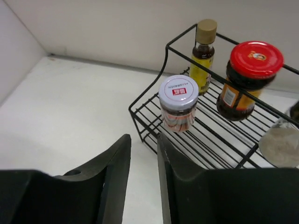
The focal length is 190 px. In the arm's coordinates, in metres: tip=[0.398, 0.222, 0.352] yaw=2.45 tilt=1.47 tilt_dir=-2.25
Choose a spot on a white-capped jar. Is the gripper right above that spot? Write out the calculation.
White-capped jar: pixel (177, 100)
Spot straight below the gripper: (168, 202)
Offset right in the picture ≈ 0.034 m
Offset up in the picture ≈ 0.103 m
Picture right, in the arm's axes = (cos(yaw), sin(yaw)) = (cos(2.45), sin(2.45)) = (-0.770, 0.638)
Picture up, in the arm's axes = (-sin(yaw), cos(yaw)) = (-0.638, -0.770)
Move = offset right * picture right + offset up * picture up = 0.034 * (-0.770, 0.638) + 0.103 * (-0.638, -0.770) = (-0.092, -0.058) m
New position = tip + move = (0.398, 0.222) + (-0.092, -0.058) = (0.306, 0.164) m
Length of the move = sqrt((-0.092)^2 + (-0.058)^2) = 0.109 m
Lined up (within 0.02 m)? 0.109 >= 0.02, so no
